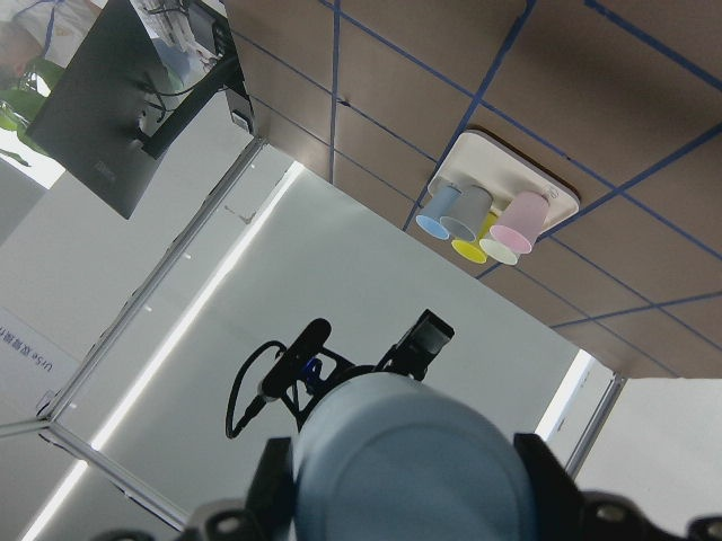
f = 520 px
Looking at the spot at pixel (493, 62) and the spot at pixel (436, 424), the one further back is the spot at pixel (493, 62).
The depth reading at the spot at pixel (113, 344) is 137.5 cm.
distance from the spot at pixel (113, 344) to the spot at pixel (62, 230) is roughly 148.9 cm
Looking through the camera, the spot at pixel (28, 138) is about 90.7 cm away.
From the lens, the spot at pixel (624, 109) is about 60.6 cm away.
